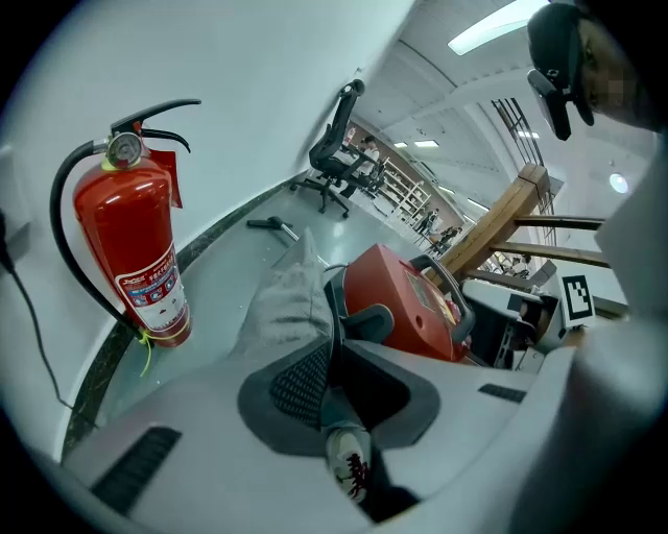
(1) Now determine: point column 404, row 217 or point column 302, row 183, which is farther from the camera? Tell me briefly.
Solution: Point column 404, row 217 is further.
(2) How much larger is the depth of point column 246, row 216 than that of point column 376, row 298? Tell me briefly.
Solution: It's 0.6 meters deeper.
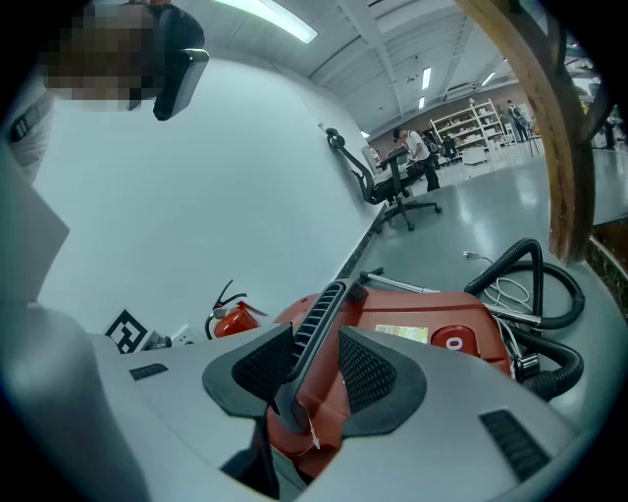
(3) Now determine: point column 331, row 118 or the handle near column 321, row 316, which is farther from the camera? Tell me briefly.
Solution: Point column 331, row 118 is further.
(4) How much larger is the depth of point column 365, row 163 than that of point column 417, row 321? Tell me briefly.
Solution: It's 1.9 meters deeper.
